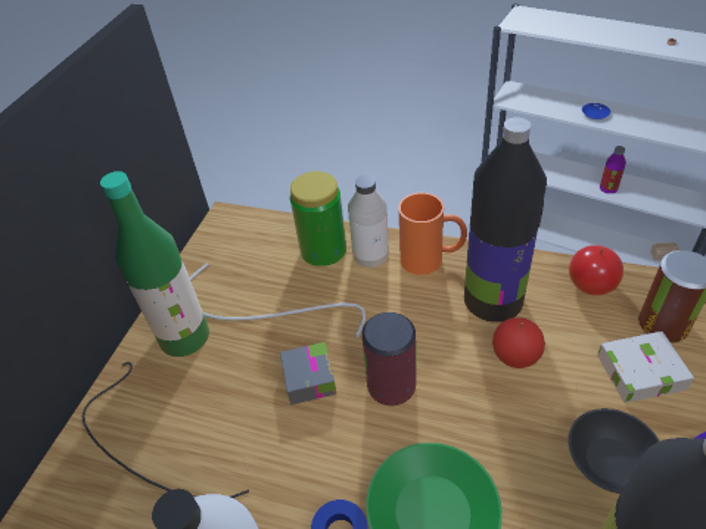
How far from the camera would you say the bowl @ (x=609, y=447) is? 749 mm
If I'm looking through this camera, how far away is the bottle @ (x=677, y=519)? 459 mm
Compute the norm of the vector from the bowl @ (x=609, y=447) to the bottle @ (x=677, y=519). 301 mm
